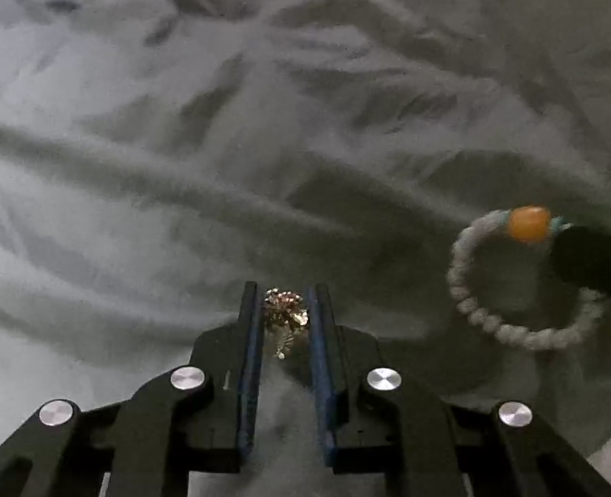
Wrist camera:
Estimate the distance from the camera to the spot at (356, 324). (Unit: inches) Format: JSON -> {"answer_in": 6.8}
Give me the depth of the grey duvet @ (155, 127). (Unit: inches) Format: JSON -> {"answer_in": 7.4}
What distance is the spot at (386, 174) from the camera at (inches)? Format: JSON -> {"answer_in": 7.5}
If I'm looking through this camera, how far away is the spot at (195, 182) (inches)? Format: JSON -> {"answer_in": 6.7}
